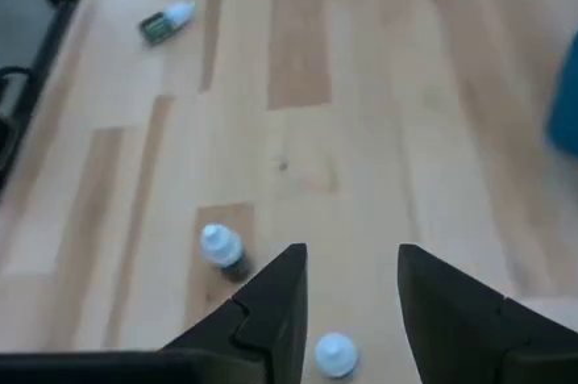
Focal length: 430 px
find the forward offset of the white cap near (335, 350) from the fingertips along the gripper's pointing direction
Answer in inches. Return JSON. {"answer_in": 1.7}
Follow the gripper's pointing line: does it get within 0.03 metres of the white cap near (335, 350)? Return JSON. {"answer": false}
